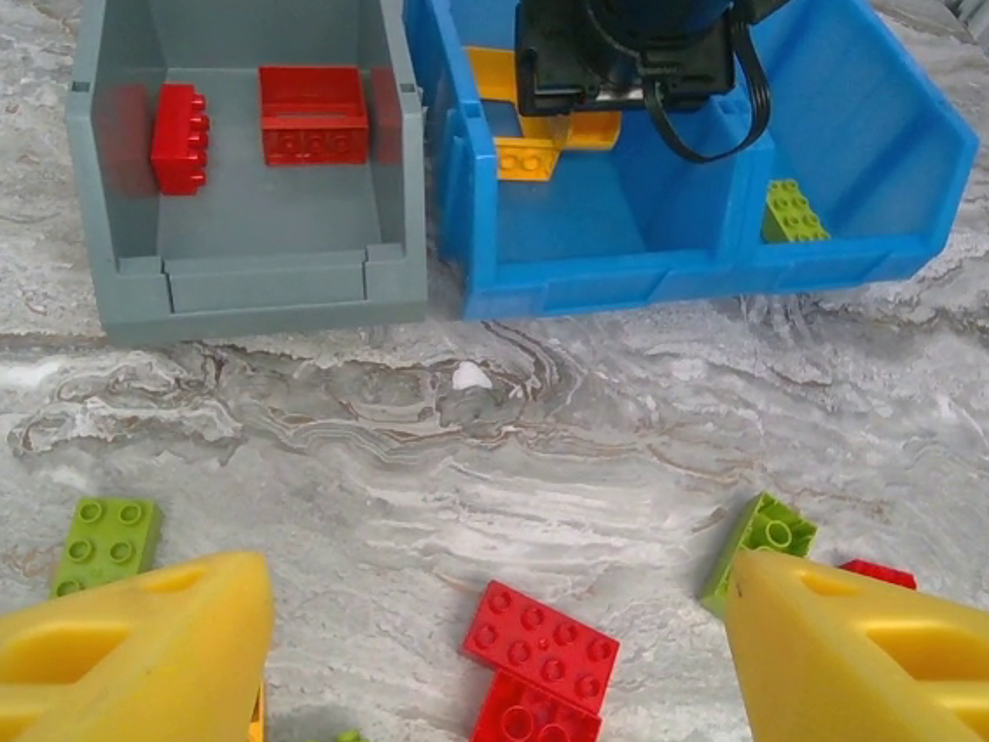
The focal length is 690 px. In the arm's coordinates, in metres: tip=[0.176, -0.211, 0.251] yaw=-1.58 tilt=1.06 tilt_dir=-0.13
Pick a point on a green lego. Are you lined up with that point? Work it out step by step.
Green lego: pixel (114, 533)
Where the gripper would land if lowered straight down: (382, 731)
Error right in the picture ≈ -0.121 m
Error up in the picture ≈ 0.069 m
Picture right, in the arm's axes = (cos(yaw), sin(yaw)) = (cos(-1.58), sin(-1.58)) = (-0.009, -1.000)
Picture up, in the arm's axes = (-sin(yaw), cos(yaw)) = (1.000, -0.009)
Move = error right × picture right + error up × picture up = -0.121 × (-0.009, -1.000) + 0.069 × (1.000, -0.009) = (0.070, 0.120) m
Goal = tip + move = (0.176, -0.211) + (0.070, 0.120) = (0.246, -0.091) m
Distance to move = √(0.070² + 0.120²) = 0.139 m
Lined up (within 0.02 m)? 0.139 ≥ 0.02, so no
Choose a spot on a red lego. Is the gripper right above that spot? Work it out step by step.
Red lego: pixel (315, 112)
Where the gripper would land if lowered straight down: (382, 731)
Error right in the picture ≈ -0.076 m
Error up in the picture ≈ 0.337 m
Picture right, in the arm's axes = (cos(yaw), sin(yaw)) = (cos(-1.58), sin(-1.58)) = (-0.009, -1.000)
Picture up, in the arm's axes = (-sin(yaw), cos(yaw)) = (1.000, -0.009)
Move = error right × picture right + error up × picture up = -0.076 × (-0.009, -1.000) + 0.337 × (1.000, -0.009) = (0.338, 0.073) m
Goal = tip + move = (0.176, -0.211) + (0.338, 0.073) = (0.514, -0.138) m
Distance to move = √(0.338² + 0.073²) = 0.346 m
Lined up (within 0.02 m)? 0.346 ≥ 0.02, so no
